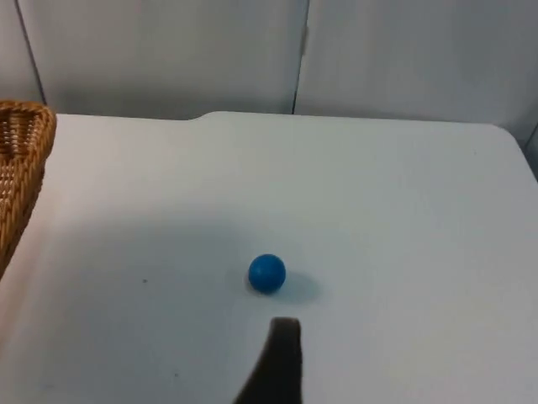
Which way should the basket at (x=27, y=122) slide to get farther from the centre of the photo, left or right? left
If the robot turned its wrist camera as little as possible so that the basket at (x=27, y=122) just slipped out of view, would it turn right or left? right
